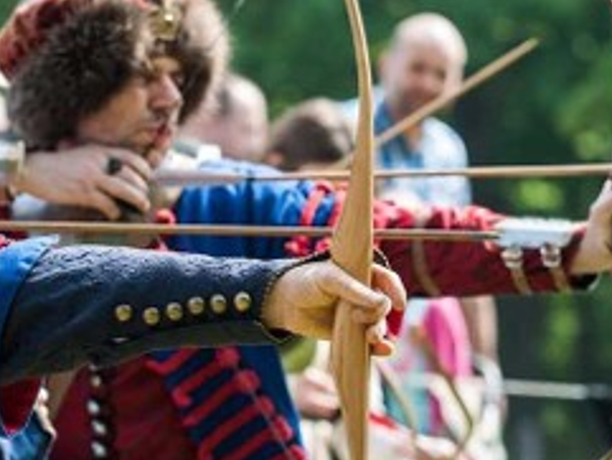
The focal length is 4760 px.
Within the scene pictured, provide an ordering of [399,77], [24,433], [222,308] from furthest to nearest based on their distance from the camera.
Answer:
[399,77] → [24,433] → [222,308]

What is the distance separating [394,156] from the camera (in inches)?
540

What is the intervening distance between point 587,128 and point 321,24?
480cm

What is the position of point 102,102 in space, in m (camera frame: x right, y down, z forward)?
(-0.35, -0.22, 8.16)

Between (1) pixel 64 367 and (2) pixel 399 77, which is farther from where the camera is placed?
(2) pixel 399 77

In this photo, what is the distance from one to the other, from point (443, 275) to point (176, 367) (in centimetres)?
55

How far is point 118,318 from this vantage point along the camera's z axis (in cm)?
574

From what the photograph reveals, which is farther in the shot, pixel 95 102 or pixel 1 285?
pixel 95 102

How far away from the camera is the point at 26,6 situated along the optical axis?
8.40 metres

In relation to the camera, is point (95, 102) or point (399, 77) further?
point (399, 77)

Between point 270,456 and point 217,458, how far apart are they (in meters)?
0.09

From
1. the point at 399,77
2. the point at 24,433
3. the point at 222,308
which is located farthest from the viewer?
the point at 399,77

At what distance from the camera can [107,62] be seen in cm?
815

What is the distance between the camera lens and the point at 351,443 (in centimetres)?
563

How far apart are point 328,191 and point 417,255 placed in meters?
0.33

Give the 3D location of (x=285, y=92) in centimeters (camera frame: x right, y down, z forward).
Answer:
(-21, -142, 4937)

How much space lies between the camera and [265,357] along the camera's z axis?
27.0 ft

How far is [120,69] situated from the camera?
8146 mm

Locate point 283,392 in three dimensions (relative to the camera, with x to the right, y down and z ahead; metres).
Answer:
(-0.04, 0.28, 8.24)

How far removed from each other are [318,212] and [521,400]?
129 feet

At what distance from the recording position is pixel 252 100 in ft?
42.2

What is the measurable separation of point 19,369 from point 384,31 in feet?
148

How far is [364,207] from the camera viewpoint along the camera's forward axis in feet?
17.9
